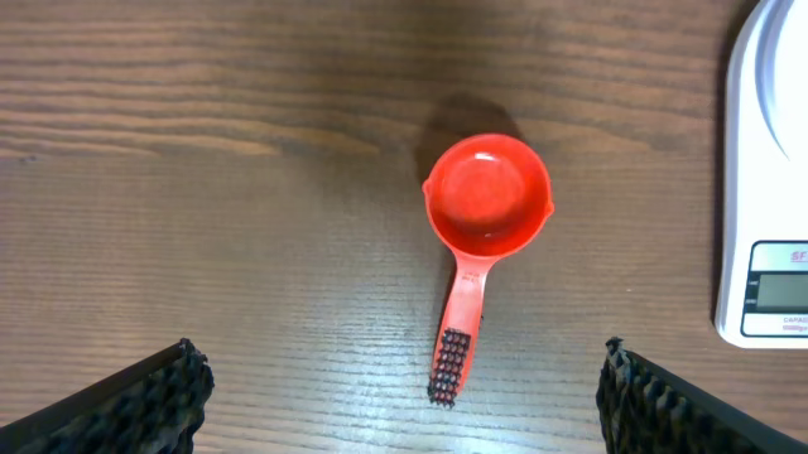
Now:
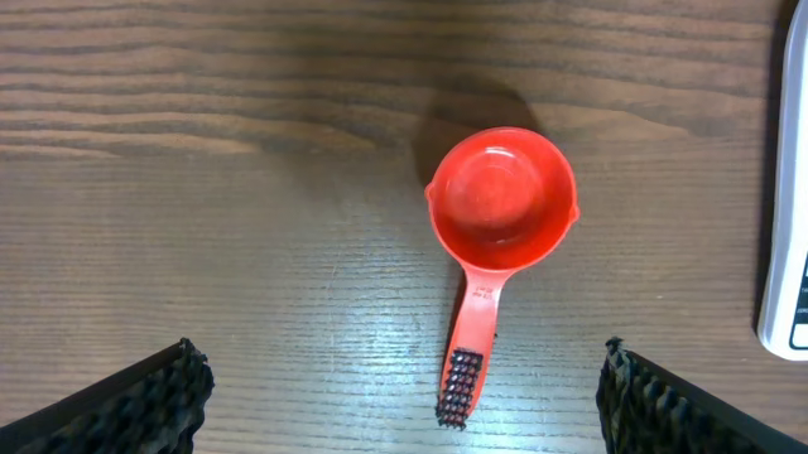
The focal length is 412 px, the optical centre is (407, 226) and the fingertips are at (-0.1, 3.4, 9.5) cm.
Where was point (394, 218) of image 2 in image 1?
[396, 214]
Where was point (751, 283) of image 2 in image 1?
[708, 279]
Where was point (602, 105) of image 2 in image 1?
[576, 121]
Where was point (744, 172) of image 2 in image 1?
[698, 181]
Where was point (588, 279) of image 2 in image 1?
[566, 272]
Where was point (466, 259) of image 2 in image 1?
[456, 246]
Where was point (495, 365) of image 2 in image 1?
[482, 348]
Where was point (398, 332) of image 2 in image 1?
[395, 316]
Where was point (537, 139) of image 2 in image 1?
[518, 145]
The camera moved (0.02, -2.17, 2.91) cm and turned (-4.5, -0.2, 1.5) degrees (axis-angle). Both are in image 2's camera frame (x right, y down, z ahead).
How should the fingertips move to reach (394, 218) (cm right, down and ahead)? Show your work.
Match in image 1: (396, 214)
Lens distortion: small
Without the rotation = (396, 214) rotated by (4.5, 0.2, -1.5) degrees = (397, 182)
Parallax in y = 182 - 218 = -36 px
Pixels from centre = 182 - 226 = -44 px
Depth = (focal length * move down - pixels from centre * move ahead) / parallax = (412 * (-2.17) - (-44) * 2.91) / (-36) = (-894.04 - (-128.04)) / (-36) = -766 / (-36) = 21.3 cm
Right of the camera = (x - centre x) * depth / focal length = (394 - 407) * 21.3 / 412 = -0.7 cm
Down from the camera = (y - centre y) * depth / focal length = (218 - 226) * 21.3 / 412 = -0.4 cm
Offset = (right, down, depth) - fingertips = (-0.7, -0.4, 21.3) - (-0.1, 3.4, 9.5) = (-0.6, -3.8, 11.8) cm
Would the fingertips close on that exact spot? no
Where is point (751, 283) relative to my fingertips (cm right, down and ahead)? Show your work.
Match in image 1: (708, 279)
Lens distortion: small
Without the rotation = (708, 279) rotated by (4.5, 0.2, -1.5) degrees = (709, 239)
Parallax in y = 239 - 283 = -44 px
Pixels from centre = 239 - 226 = 13 px
Depth = (focal length * move down - pixels from centre * move ahead) / parallax = (412 * (-2.17) - 13 * 2.91) / (-44) = (-894.04 - 37.83) / (-44) = -931.87 / (-44) = 21.2 cm
Right of the camera ~ 18.0 cm
Down from the camera ~ 2.9 cm
Offset = (right, down, depth) - fingertips = (18.0, 2.9, 21.2) - (-0.1, 3.4, 9.5) = (18.1, -0.5, 11.7) cm
Would the fingertips close on that exact spot? no
